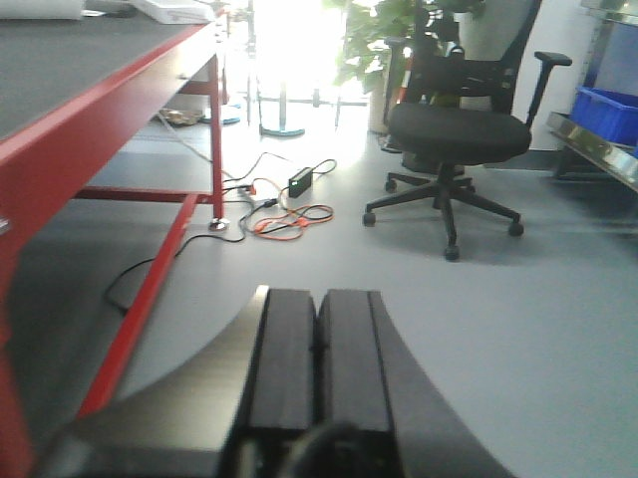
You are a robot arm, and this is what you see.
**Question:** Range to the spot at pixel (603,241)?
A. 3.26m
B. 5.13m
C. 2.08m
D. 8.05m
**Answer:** C.

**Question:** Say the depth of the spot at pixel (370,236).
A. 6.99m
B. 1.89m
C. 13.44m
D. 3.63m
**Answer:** B.

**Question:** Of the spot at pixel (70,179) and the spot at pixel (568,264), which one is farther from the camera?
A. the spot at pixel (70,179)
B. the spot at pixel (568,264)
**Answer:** B.

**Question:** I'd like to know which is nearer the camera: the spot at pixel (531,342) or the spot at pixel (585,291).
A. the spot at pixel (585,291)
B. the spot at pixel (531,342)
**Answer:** B.

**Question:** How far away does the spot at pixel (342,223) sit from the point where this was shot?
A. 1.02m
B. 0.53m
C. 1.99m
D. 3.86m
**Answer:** C.

